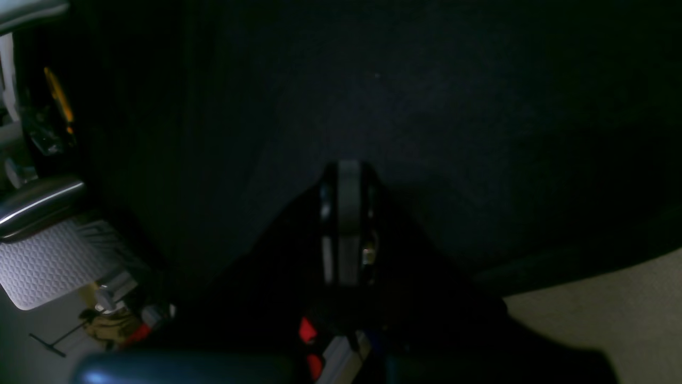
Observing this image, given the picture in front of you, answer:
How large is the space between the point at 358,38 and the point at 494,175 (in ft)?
0.258

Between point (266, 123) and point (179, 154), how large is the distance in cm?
16.2

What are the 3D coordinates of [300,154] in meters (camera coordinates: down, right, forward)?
(-0.024, -0.028, 0.177)

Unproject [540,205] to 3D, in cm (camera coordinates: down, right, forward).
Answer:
(0.4, 7.3, 10.8)

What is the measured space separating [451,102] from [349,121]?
51mm

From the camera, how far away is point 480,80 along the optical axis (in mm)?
101

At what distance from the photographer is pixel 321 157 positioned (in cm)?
16.6

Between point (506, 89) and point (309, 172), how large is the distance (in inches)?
4.47

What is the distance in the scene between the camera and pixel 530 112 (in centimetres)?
9.7

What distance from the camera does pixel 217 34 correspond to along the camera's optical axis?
6.73 inches

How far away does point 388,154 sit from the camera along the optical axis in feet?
0.453

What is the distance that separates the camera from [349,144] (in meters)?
0.150

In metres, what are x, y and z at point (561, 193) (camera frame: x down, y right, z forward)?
(0.000, 0.076, 0.102)

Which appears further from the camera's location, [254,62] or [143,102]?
[143,102]

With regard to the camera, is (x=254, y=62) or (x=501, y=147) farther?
(x=254, y=62)

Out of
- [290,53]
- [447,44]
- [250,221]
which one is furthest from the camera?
[250,221]

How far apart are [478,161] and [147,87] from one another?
0.966ft

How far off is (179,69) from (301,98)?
12.3cm

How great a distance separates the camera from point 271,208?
230 mm

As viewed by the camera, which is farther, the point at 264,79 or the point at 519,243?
the point at 264,79

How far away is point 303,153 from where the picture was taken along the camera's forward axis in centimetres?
17.5

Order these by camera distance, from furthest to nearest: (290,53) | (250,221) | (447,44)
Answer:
(250,221) → (290,53) → (447,44)

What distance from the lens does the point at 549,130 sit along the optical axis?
96 mm
